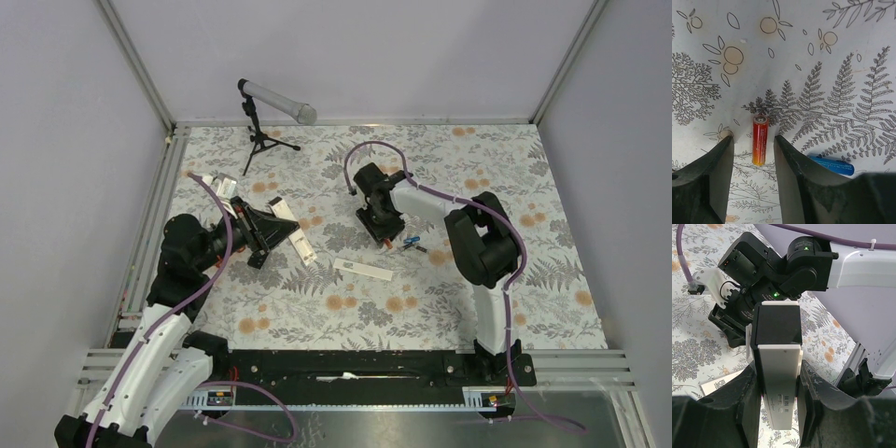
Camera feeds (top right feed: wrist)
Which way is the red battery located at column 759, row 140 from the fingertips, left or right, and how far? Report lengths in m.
Right: 0.005 meters.
